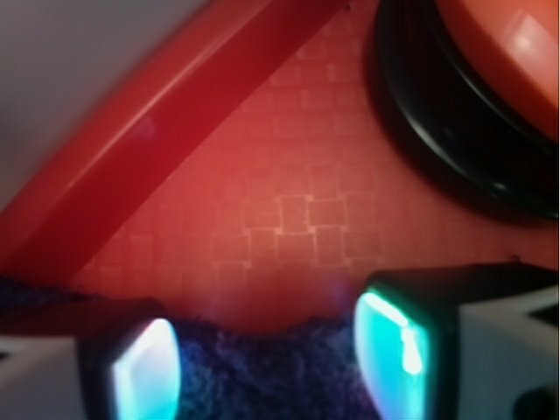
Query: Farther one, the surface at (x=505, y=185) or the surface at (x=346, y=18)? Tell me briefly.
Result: The surface at (x=346, y=18) is the farther one.
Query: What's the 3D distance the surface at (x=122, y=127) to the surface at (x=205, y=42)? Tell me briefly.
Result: Straight line: 3.0 centimetres.
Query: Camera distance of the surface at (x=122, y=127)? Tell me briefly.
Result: The camera is 6.9 centimetres from the surface at (x=122, y=127).
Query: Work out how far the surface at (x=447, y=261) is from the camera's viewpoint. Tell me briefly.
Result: Depth: 7.3 centimetres.
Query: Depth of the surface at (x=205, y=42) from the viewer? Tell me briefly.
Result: Somewhere near 7.3 centimetres.
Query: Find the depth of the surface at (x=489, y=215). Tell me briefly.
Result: Looks like 7.5 centimetres.
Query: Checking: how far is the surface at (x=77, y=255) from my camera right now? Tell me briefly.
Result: Around 7.6 centimetres.
